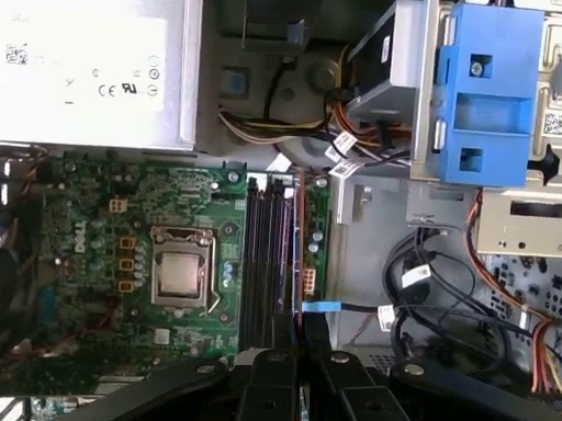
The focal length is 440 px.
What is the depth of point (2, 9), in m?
0.201
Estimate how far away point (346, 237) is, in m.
0.378
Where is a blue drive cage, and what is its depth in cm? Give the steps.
Pixel: (487, 69)
Opposite edges: (477, 184), (493, 7)
Apparent size = √((493 − 477)² + (184 − 7)²) = 178 px
Physical size ≈ 8.1 cm
Depth = focal length × physical size / apparent size = 440 × 8.1 / 178 = 20.0 cm
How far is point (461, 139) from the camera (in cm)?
20.2
